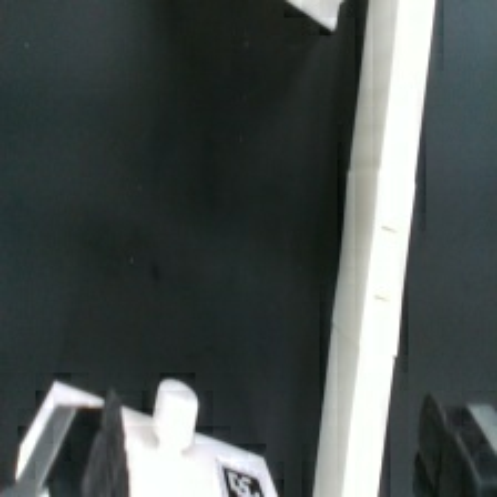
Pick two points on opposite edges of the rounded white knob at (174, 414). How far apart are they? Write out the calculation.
True size ~ 1.9 cm
Opposite edges: (154, 414), (196, 414)
Apparent size = 196 - 154 = 42 px
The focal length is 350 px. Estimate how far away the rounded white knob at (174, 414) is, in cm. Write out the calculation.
Distance = focal length * true size / apparent size = 350 * 1.9 / 42 = 15.8 cm
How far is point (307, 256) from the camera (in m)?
0.199
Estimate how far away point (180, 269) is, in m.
0.182
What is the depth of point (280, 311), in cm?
19.7
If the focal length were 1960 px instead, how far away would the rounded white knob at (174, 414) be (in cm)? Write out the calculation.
Distance = focal length * true size / apparent size = 1960 * 1.9 / 42 = 88.7 cm
